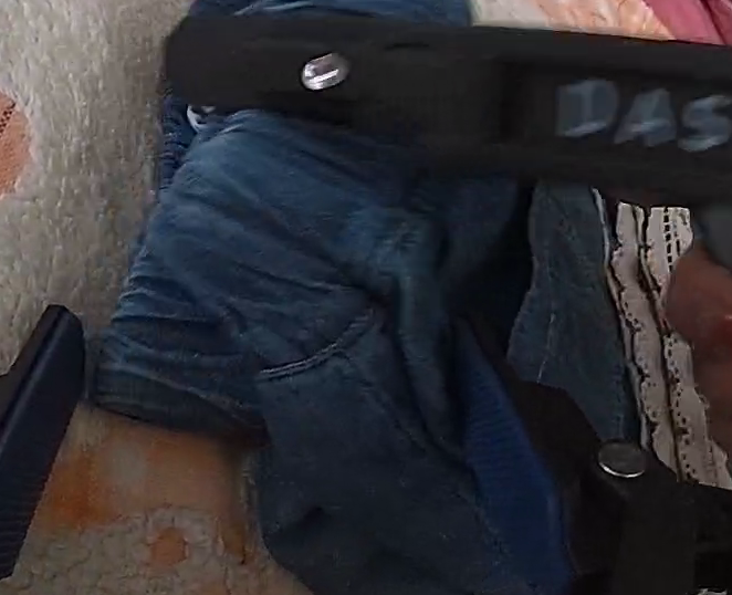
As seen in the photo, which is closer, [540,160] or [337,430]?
[540,160]

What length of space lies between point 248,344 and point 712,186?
0.238ft

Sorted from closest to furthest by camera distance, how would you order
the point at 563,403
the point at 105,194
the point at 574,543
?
the point at 574,543 → the point at 563,403 → the point at 105,194

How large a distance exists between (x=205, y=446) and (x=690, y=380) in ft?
0.630

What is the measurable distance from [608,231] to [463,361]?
0.167 metres

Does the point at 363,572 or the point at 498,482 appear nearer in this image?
the point at 498,482

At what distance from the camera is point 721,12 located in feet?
2.781

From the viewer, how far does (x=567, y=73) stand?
0.076 m

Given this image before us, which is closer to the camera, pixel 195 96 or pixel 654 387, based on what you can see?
pixel 195 96

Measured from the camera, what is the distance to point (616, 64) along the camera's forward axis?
7.3 cm

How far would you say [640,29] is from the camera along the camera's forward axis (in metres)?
0.642

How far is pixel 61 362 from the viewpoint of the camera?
97 millimetres

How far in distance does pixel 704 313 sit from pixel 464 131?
7.8 cm

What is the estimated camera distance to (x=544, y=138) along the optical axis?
79 millimetres

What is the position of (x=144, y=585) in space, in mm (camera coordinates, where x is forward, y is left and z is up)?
(111, 37, -54)

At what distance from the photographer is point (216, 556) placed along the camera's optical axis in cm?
12.2

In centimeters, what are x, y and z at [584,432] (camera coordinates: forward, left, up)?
(9.1, -3.0, -2.0)

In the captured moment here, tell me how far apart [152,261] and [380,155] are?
0.137 feet

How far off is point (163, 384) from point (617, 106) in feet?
0.269

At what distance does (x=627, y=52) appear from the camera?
7.2 centimetres

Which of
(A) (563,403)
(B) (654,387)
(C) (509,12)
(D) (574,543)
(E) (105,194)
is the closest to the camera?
(D) (574,543)

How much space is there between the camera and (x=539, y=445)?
0.290ft

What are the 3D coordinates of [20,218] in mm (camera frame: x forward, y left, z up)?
(109, 61, 12)
